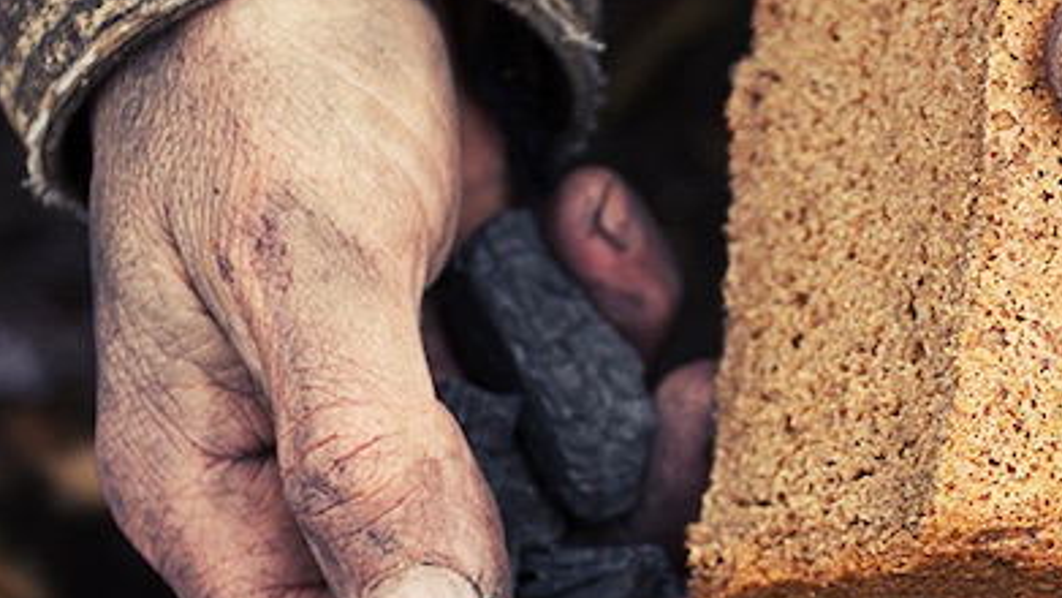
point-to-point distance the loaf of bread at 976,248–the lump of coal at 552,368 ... 79 millimeters
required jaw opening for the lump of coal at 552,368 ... 22 millimeters
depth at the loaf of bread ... 427 millimeters
